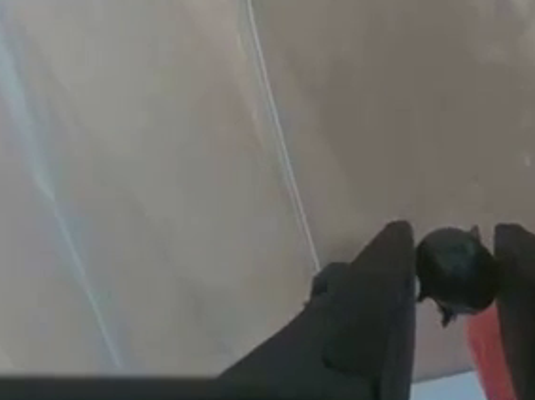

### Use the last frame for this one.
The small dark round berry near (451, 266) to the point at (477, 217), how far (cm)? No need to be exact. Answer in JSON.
{"estimate_cm": 3}

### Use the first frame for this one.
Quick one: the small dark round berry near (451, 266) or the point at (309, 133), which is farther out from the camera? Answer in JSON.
{"estimate": "point at (309, 133)"}

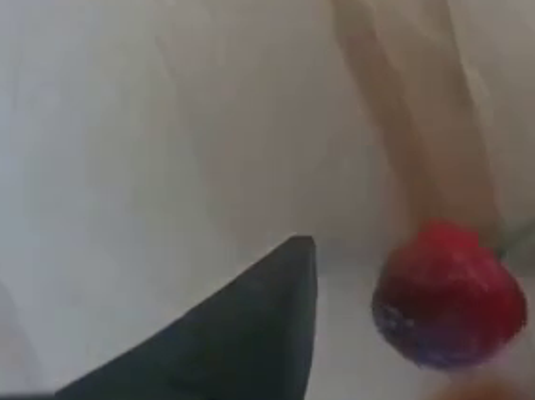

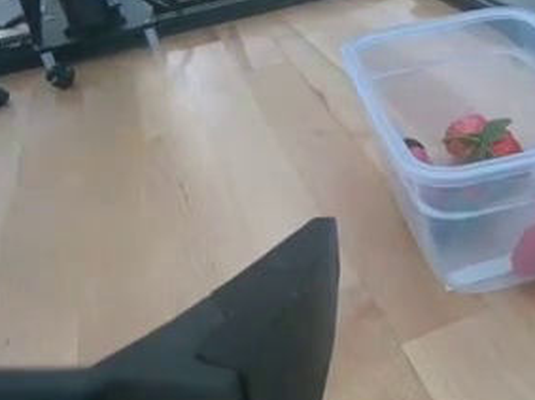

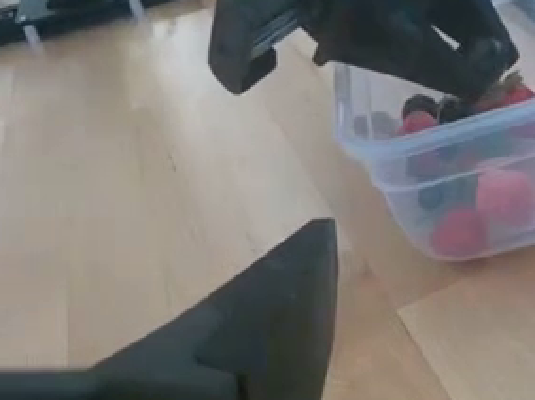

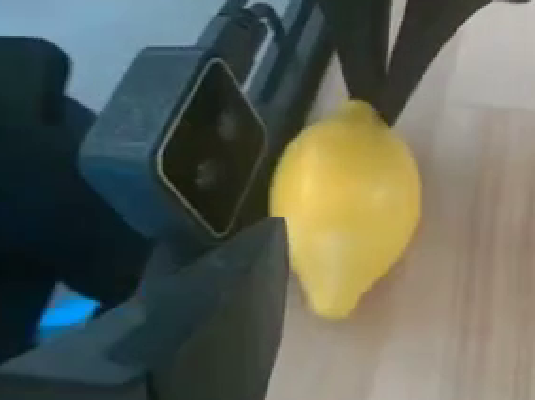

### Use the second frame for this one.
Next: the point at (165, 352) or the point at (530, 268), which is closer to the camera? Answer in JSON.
{"estimate": "point at (165, 352)"}

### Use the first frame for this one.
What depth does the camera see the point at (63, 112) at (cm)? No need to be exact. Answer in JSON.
{"estimate_cm": 14}

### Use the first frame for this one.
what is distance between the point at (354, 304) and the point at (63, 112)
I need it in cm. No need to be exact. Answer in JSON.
{"estimate_cm": 9}

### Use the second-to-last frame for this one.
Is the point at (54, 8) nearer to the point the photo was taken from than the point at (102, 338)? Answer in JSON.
{"estimate": false}

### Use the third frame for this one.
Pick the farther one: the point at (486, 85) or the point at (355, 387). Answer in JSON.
{"estimate": "point at (486, 85)"}

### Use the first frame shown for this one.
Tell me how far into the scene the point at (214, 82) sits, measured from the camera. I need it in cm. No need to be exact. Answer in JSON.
{"estimate_cm": 13}

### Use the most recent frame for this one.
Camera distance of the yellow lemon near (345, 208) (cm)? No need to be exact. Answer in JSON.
{"estimate_cm": 16}

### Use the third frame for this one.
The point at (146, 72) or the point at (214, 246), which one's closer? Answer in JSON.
{"estimate": "point at (214, 246)"}

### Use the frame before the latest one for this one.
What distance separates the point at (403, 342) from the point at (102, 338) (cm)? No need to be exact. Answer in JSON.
{"estimate_cm": 14}

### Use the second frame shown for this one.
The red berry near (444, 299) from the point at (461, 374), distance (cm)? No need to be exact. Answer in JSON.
{"estimate_cm": 3}

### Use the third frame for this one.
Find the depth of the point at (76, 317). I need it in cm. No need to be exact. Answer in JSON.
{"estimate_cm": 35}

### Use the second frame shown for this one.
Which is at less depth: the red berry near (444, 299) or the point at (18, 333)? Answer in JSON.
{"estimate": "red berry near (444, 299)"}

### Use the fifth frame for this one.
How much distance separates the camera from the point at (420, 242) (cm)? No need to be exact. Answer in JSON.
{"estimate_cm": 18}

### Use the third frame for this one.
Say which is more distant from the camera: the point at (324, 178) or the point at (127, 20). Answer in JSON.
{"estimate": "point at (127, 20)"}

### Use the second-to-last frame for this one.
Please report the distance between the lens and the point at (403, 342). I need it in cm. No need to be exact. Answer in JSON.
{"estimate_cm": 26}

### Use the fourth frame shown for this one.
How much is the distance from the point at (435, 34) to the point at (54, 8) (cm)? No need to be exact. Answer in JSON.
{"estimate_cm": 52}

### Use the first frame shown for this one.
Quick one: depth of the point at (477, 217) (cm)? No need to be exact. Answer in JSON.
{"estimate_cm": 13}

